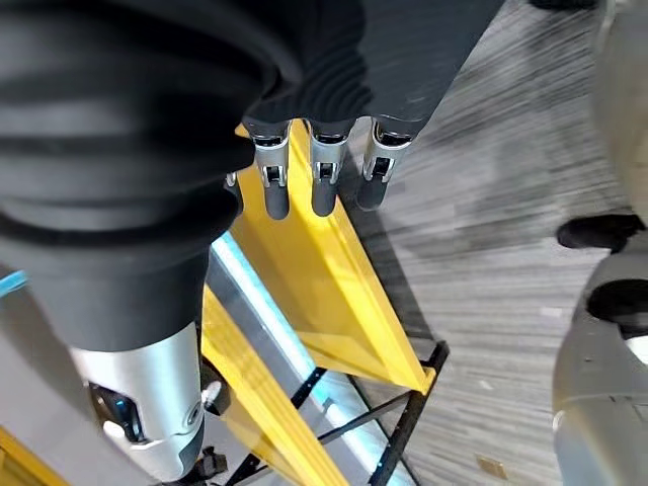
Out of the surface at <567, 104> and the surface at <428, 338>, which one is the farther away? the surface at <428, 338>
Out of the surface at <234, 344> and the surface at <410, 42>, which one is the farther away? the surface at <234, 344>
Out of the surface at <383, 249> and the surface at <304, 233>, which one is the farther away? the surface at <383, 249>
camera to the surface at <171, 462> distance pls 88mm
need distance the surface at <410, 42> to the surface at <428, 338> 1015mm
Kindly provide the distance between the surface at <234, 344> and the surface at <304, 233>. 350mm
